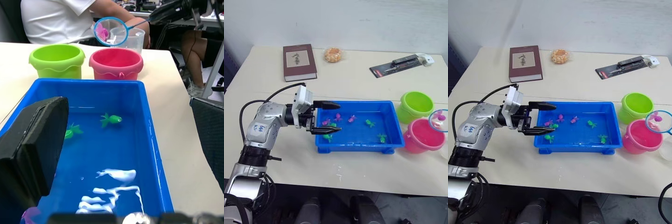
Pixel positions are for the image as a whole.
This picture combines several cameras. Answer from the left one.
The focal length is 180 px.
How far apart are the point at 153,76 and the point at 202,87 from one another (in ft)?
3.624

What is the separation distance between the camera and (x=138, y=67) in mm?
360

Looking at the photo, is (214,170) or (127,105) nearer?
(214,170)

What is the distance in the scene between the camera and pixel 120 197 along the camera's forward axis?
0.742ft

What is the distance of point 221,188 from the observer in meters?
0.070

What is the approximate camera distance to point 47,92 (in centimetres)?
33.3

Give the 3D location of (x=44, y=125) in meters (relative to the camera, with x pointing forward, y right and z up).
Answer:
(0.064, -0.024, -0.004)

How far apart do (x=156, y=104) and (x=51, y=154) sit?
0.361 m

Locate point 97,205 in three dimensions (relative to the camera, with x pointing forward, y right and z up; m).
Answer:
(0.218, -0.017, -0.111)

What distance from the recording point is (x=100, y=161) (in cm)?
26.6

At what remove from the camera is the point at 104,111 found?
34.8 centimetres

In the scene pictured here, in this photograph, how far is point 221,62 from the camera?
1247 millimetres

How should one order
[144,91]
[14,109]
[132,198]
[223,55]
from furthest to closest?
1. [223,55]
2. [14,109]
3. [144,91]
4. [132,198]

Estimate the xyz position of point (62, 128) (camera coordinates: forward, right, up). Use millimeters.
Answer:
(86, -23, -8)

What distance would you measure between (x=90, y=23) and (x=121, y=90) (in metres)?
0.732

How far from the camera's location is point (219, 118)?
0.234ft

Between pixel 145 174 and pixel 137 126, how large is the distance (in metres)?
0.095

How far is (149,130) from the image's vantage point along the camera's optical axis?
228 mm

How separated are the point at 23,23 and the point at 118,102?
2.731ft

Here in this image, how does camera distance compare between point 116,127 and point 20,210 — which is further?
point 116,127

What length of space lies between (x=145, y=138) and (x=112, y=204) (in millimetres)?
89

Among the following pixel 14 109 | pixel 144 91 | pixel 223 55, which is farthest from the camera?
pixel 223 55

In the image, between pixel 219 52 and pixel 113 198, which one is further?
pixel 219 52
